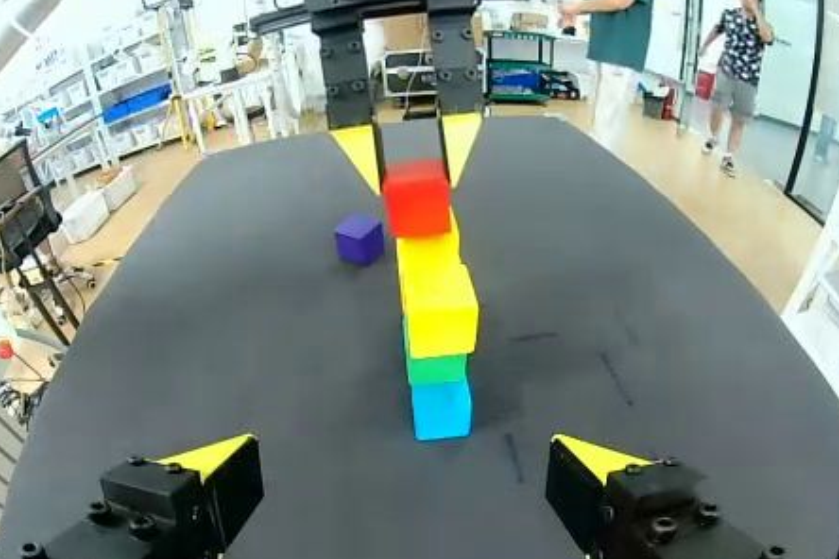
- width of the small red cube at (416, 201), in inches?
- 1.2 inches
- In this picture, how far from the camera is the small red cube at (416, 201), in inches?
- 7.3 inches
